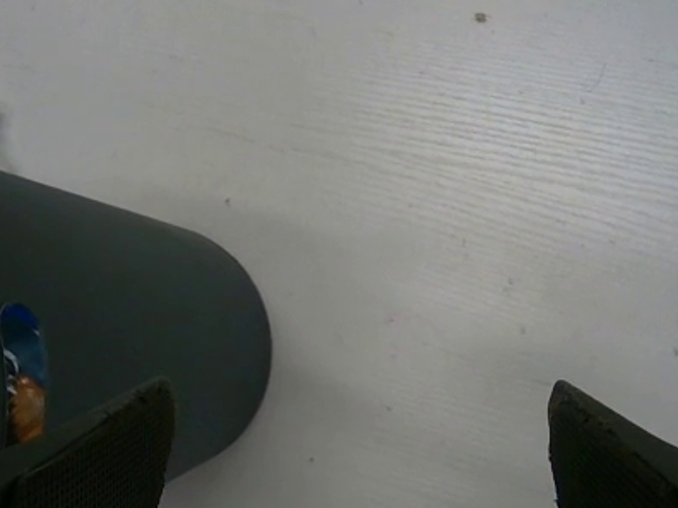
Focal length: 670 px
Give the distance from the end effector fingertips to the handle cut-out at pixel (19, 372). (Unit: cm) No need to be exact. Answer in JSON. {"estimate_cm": 12}
